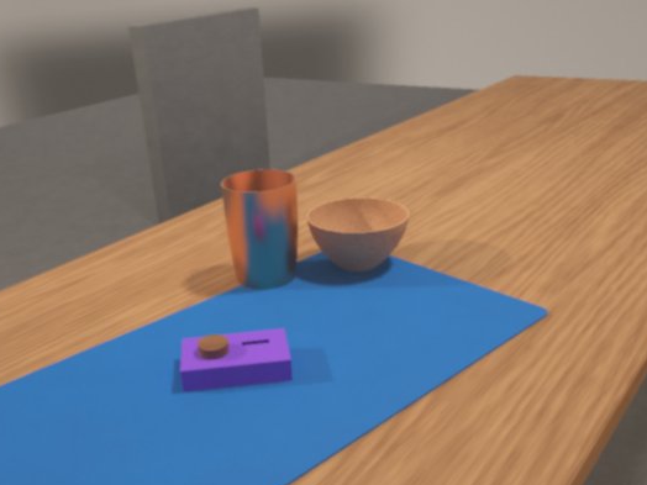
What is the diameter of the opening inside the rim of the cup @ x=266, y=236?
approx. 7 centimetres
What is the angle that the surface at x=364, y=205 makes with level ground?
approx. 79°
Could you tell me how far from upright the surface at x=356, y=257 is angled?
approx. 32°
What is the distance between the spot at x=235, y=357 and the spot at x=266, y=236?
approx. 16 centimetres
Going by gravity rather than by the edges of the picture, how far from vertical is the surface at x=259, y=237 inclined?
approx. 2°
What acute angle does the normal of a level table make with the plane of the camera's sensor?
approx. 22°
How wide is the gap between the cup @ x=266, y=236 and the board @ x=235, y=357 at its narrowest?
approx. 11 centimetres
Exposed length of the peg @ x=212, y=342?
approx. 1 centimetre
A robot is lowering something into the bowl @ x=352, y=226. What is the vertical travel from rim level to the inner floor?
approx. 5 centimetres
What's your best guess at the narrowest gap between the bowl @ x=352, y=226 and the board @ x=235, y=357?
approx. 14 centimetres
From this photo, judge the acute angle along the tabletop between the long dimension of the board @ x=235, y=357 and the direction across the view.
approx. 9°
